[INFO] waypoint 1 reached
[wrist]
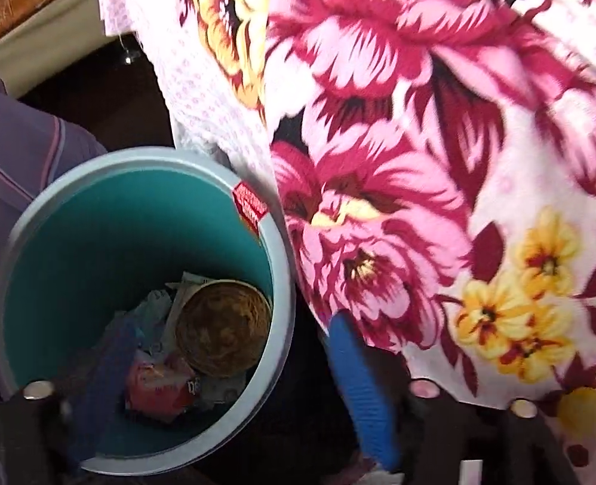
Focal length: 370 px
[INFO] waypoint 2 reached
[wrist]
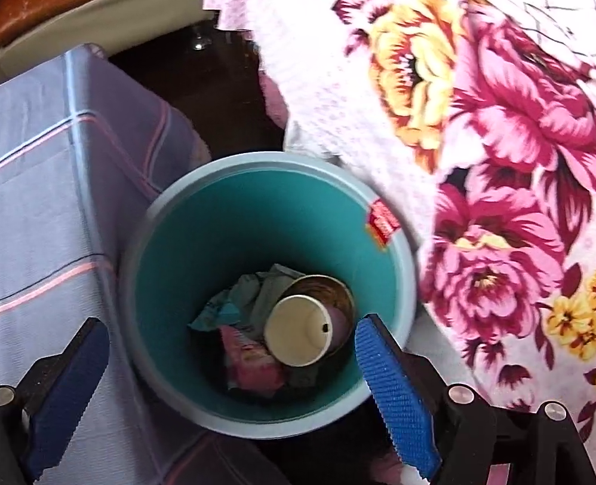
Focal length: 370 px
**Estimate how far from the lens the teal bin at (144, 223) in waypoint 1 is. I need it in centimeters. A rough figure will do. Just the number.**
32

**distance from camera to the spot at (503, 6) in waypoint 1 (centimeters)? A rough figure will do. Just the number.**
12

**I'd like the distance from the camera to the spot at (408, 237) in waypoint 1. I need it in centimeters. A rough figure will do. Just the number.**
13

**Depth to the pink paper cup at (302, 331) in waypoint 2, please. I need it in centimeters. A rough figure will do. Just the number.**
37

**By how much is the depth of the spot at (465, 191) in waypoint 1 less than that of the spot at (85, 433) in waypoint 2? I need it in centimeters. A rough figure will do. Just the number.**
6

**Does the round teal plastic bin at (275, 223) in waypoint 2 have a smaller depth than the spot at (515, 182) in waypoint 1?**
No.

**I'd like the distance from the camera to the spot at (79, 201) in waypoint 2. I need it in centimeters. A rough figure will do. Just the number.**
24

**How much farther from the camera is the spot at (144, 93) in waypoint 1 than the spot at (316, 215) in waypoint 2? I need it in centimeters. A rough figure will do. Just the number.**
59

